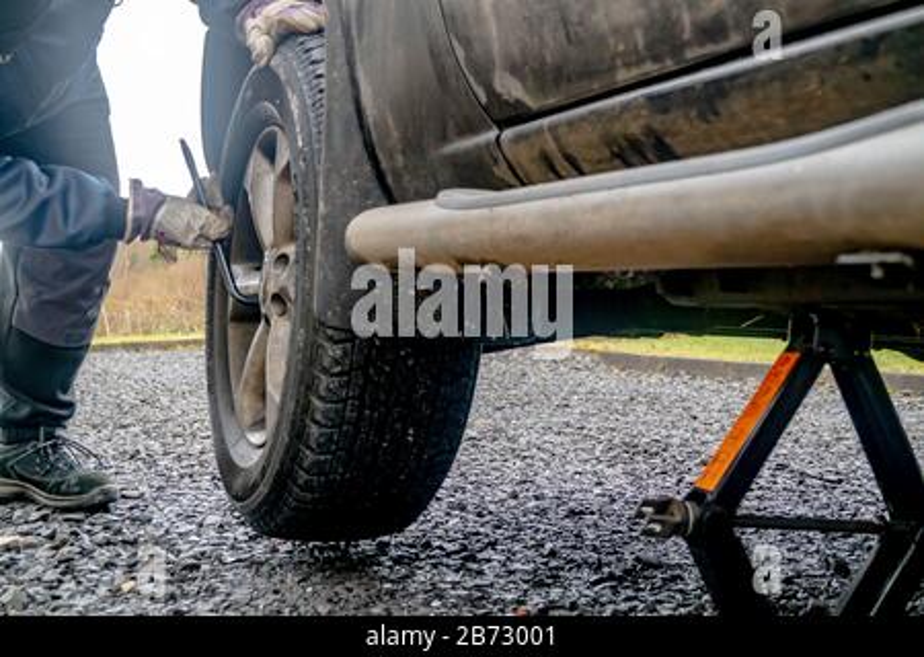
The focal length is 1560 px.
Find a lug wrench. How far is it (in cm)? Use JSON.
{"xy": [218, 245], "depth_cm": 258.0}
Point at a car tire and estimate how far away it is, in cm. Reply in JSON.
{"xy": [311, 368], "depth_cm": 208.8}
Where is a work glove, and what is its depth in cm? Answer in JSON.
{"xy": [177, 218], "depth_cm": 255.0}
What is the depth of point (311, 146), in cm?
207.6
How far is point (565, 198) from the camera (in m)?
1.663
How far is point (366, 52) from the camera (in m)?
1.990
